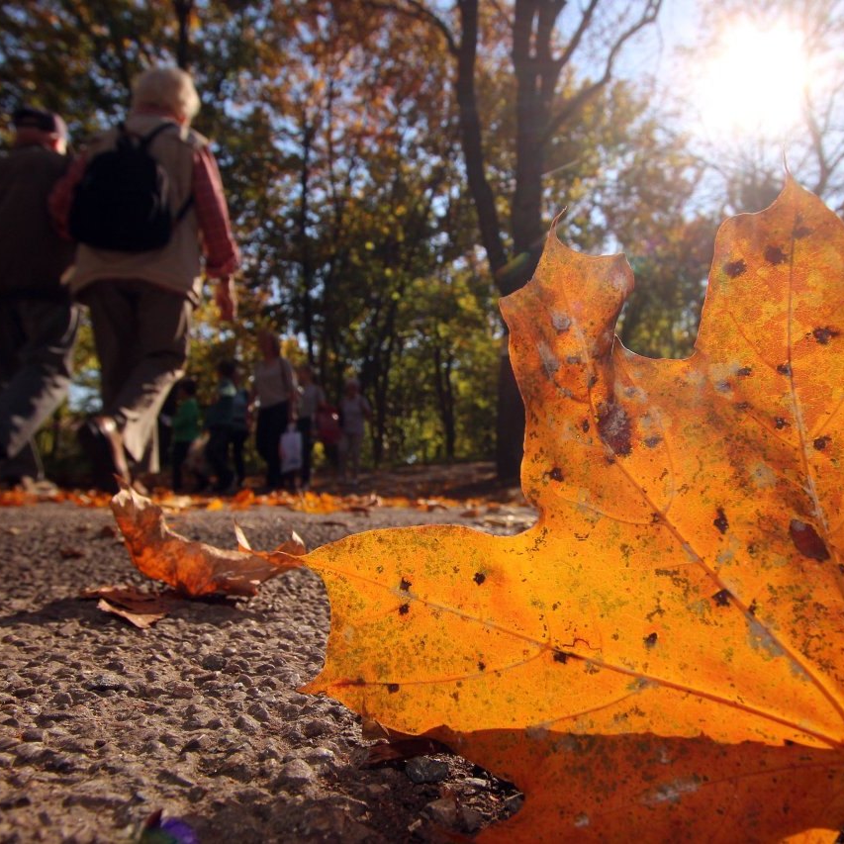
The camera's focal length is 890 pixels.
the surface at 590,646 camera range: 48 inches
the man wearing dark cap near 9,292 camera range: 162 inches
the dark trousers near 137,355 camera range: 151 inches
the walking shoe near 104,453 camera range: 137 inches
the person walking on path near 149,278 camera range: 143 inches
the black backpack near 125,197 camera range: 136 inches
